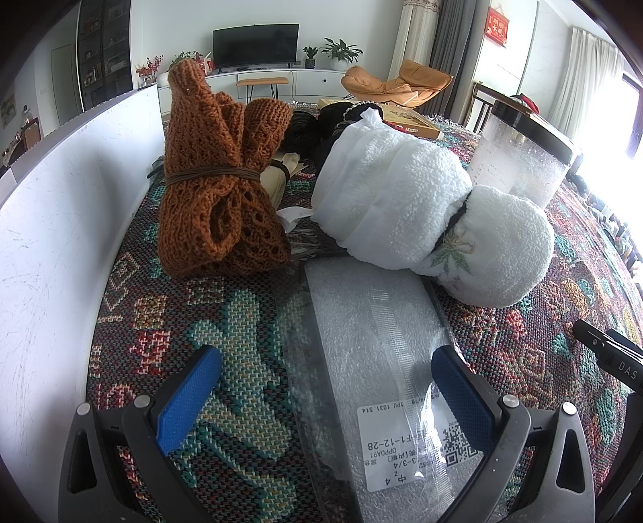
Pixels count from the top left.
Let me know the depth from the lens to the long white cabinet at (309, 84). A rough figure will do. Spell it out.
two thousand twenty-eight millimetres

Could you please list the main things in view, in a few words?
Knitted bundle, white towel, plastic package, clear container, patterned cloth, armchair, television, plants, gripper

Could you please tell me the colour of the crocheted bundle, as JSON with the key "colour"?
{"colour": "brown"}

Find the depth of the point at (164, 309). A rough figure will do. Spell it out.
one hundred thirty millimetres

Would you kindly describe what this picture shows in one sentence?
A gripper is held over a patterned cloth with a tied brown knitted bundle, a rolled white towel and a clear plastic package, with a living room in the background.

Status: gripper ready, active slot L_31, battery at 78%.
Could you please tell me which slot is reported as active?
Slot L_31

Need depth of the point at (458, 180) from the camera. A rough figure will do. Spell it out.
one hundred five millimetres

